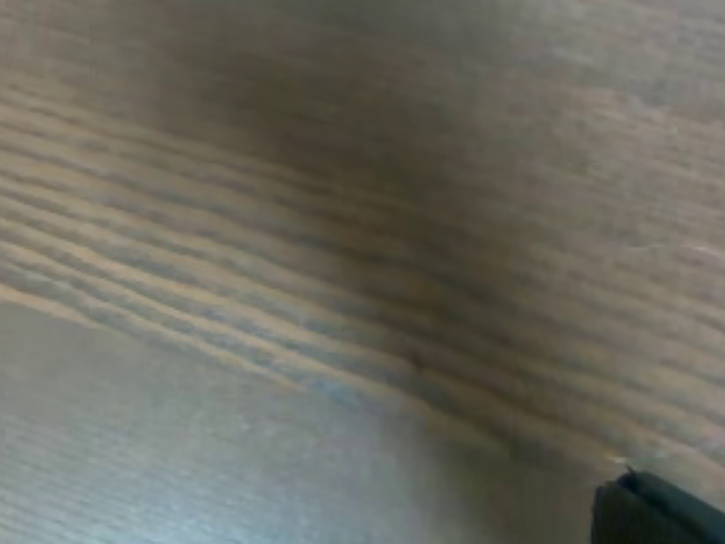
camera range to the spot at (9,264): 0.311 m
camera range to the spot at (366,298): 0.330 m
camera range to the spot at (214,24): 0.339 m
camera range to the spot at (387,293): 0.331 m
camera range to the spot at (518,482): 0.327 m
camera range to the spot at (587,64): 0.358 m
